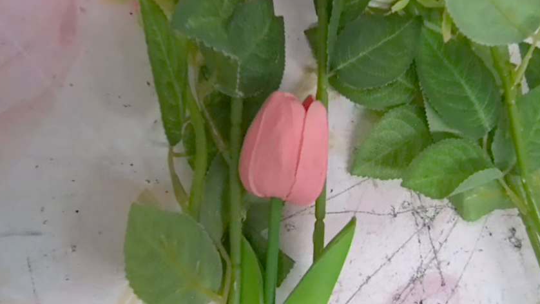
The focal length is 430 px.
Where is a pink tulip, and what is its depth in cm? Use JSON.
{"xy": [286, 137], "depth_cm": 17.3}
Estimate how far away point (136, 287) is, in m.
0.152
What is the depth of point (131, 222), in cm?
15.4
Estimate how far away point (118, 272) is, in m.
0.179
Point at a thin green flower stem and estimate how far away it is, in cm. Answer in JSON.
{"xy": [234, 221], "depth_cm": 18.8}
